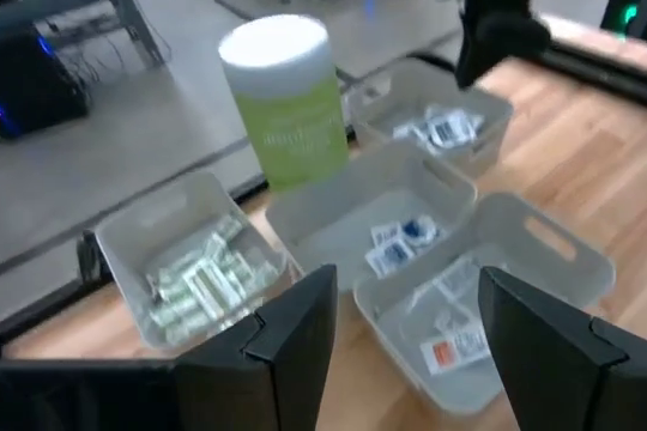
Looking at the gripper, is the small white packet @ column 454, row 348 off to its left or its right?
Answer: Right.
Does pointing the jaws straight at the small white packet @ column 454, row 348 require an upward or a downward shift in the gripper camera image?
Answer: Down.
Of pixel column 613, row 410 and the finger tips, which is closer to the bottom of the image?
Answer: Pixel column 613, row 410.
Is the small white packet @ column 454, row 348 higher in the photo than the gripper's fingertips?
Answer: No.
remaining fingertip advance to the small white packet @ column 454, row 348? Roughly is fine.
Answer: Roughly 0.20 meters.
